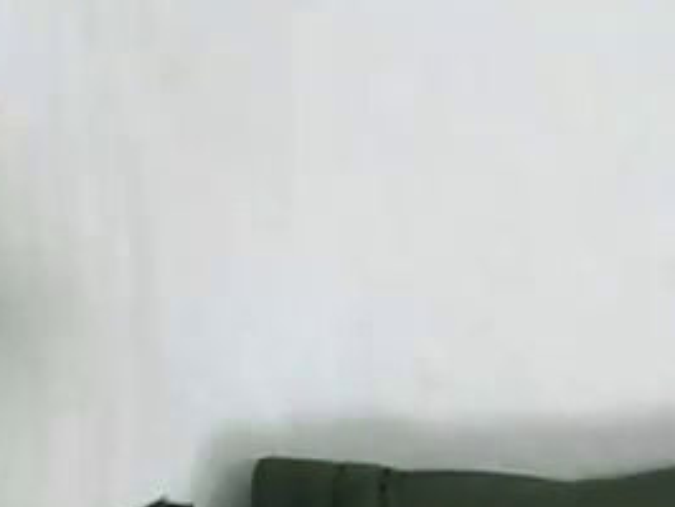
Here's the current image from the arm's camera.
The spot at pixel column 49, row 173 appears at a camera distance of fifteen centimetres.
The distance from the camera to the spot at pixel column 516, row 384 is sixteen centimetres.
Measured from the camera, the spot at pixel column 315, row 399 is sixteen centimetres away.
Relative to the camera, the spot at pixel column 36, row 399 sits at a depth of sixteen centimetres.
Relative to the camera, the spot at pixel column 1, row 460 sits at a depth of sixteen centimetres.
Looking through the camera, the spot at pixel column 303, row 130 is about fifteen centimetres away.
